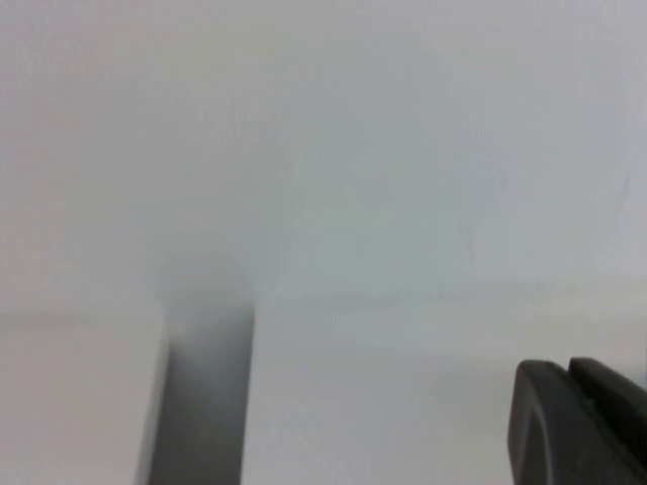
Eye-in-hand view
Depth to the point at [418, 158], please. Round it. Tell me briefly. The camera is 59 cm from the point at [418, 158].
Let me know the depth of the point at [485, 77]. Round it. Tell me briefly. It's 56 cm away.
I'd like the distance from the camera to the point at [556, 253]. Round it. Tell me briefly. Estimated at 63 cm.
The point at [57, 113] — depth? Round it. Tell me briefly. 57 cm or so.
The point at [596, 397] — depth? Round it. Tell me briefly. Approximately 9 cm.
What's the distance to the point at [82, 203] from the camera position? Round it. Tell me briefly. Maybe 60 cm.
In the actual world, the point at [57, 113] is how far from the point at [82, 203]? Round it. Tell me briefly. Somewhere around 9 cm.
